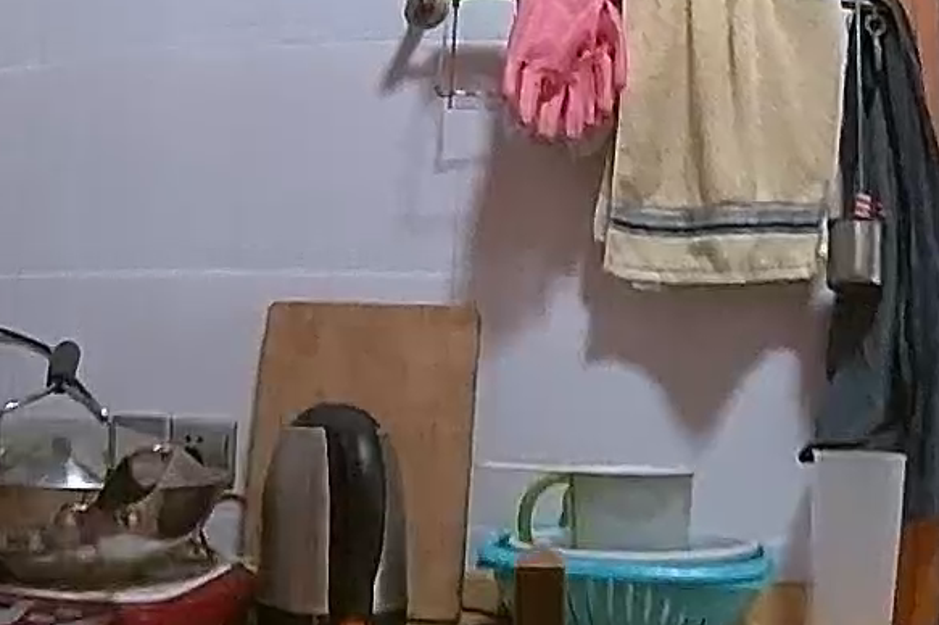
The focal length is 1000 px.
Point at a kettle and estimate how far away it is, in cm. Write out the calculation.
Location: (329, 596)
Edge pixels: (261, 533), (405, 533)
Size in the image = 405 - 261 = 144 px
True size: about 13.6 cm
Depth = focal length * true size / size in the image = 1000 * 13.6 / 144 = 94.4 cm
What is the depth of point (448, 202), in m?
1.162
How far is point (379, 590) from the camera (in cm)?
89.3
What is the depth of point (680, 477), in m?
0.968
